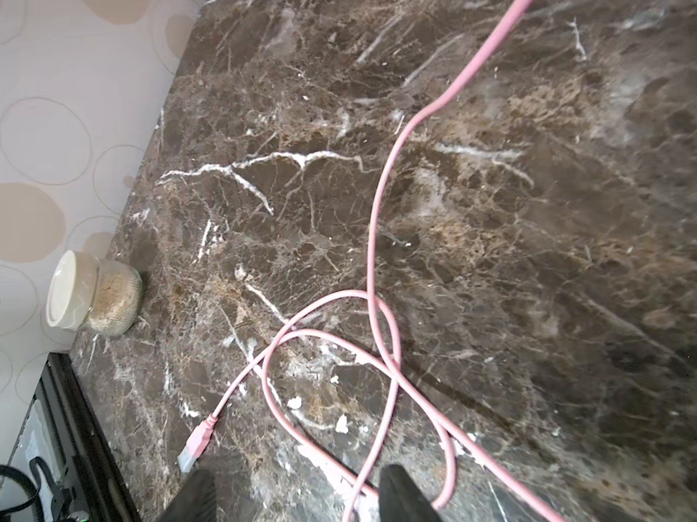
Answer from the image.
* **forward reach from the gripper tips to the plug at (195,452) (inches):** 5.3
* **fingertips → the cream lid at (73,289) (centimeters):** 33.8
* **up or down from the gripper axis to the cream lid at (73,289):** down
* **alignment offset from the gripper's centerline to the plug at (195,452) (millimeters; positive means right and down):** -81, 152
